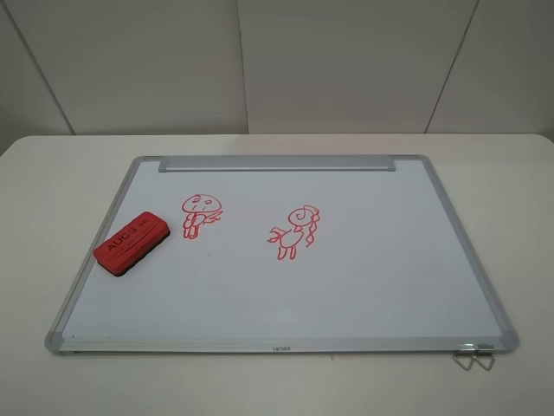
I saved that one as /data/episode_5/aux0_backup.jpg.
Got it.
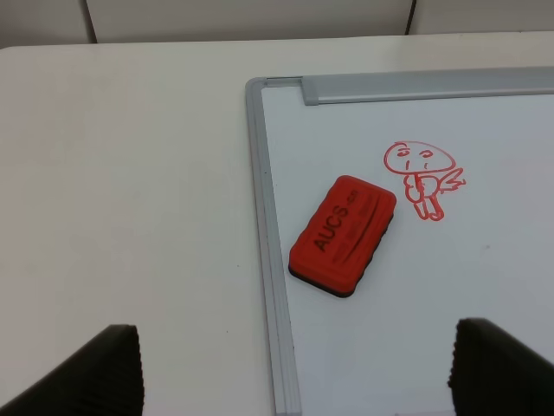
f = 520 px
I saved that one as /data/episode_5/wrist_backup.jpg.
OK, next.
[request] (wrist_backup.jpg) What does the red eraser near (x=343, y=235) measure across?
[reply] 5.8 centimeters
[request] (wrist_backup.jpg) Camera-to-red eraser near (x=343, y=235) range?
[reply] 43.0 centimeters
